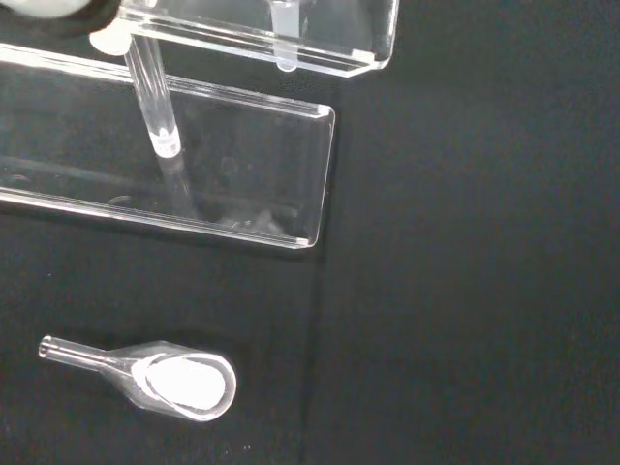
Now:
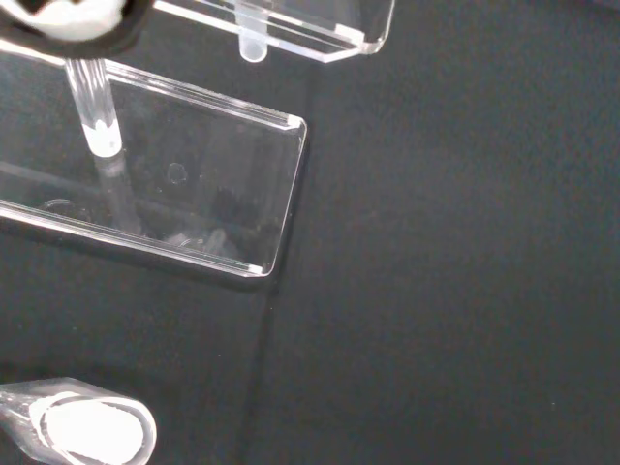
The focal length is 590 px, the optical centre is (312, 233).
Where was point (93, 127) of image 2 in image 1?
[157, 134]
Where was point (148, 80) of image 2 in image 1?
[195, 87]
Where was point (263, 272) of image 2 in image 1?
[309, 243]
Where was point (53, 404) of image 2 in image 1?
[152, 363]
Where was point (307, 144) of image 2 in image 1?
[337, 129]
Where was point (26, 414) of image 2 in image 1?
[130, 372]
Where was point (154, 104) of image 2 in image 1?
[203, 107]
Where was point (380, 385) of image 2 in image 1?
[418, 331]
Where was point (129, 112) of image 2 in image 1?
[182, 117]
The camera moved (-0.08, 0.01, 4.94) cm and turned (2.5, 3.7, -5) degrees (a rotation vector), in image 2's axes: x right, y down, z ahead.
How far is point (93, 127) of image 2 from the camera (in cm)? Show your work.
Match in image 1: (157, 134)
Lens distortion: small
With the camera's turn undone = (157, 134) rotated by (-2.5, -3.7, 5) degrees = (125, 144)
Disparity in x = 125 − 93 = 32 px
Pixels from centre = 125 − 312 = -187 px
Depth = (focal length × move right − pixels from centre × move ahead) / disparity = (590 × (-0.08) − (-187) × 4.94) / 32 = (-47.2 − (-923.78)) / 32 = 876.58 / 32 = 27.4 cm
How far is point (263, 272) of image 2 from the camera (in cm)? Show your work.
Match in image 1: (309, 243)
Lens distortion: small
With the camera's turn undone = (309, 243) rotated by (-2.5, -3.7, 5) degrees = (269, 267)
Disparity in x = 269 − 263 = 6 px, too small to triangulate
Depth ≈ 31.0 cm
